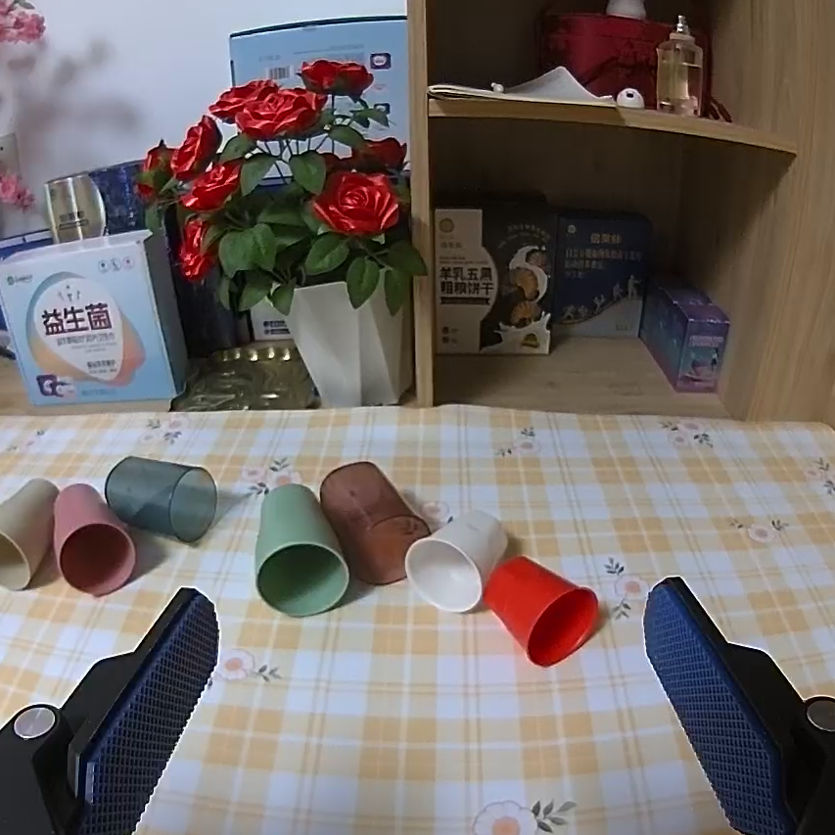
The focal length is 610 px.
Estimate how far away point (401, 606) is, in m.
0.473
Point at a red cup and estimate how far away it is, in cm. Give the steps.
Location: (531, 594)
Opposite edges: (509, 630), (570, 582)
Span in pixels = √((570 - 509)² + (630 - 582)²) = 78 px
Actual span ≈ 5.4 cm
Depth = focal length · actual span / span in pixels = 610 · 5.4 / 78 = 42.2 cm
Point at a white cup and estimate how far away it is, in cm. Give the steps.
Location: (448, 568)
Opposite edges: (430, 603), (476, 511)
Span in pixels = √((476 - 430)² + (603 - 511)²) = 103 px
Actual span ≈ 8.3 cm
Depth = focal length · actual span / span in pixels = 610 · 8.3 / 103 = 49.2 cm
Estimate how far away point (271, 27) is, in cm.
71.5
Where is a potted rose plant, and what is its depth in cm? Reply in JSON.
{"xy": [291, 206], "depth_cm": 56.5}
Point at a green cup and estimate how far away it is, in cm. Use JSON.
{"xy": [301, 573], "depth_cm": 49.2}
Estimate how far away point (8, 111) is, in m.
0.827
